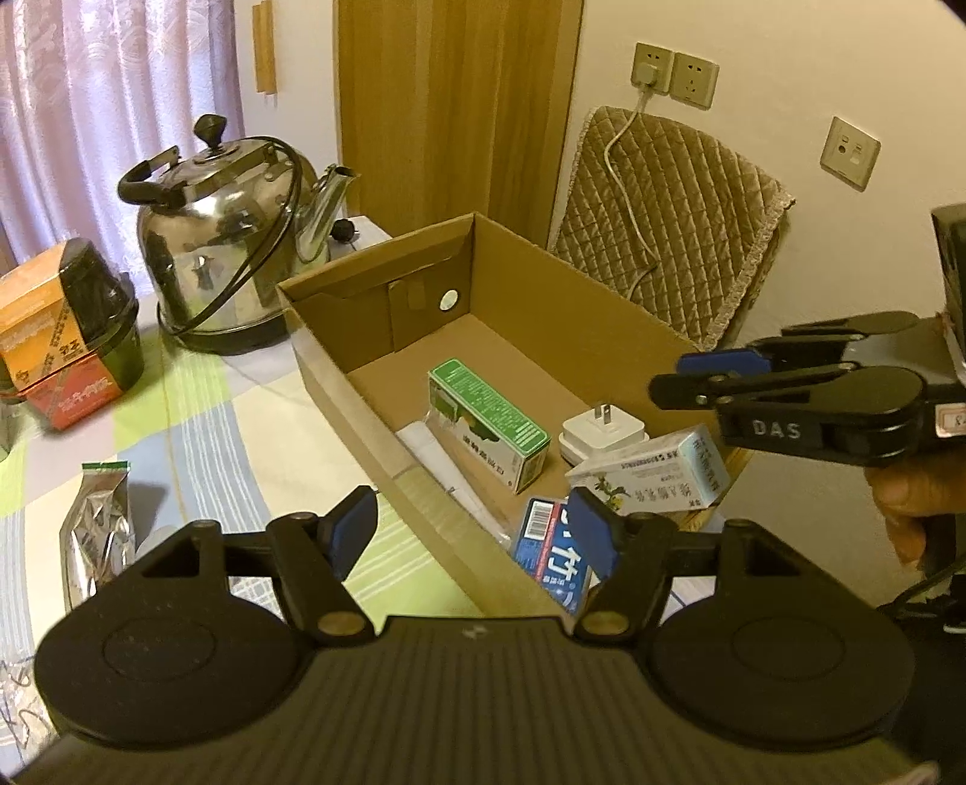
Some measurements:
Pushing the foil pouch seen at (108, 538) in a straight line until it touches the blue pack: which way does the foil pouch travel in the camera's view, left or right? right
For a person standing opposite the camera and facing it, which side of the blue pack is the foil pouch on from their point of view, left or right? right
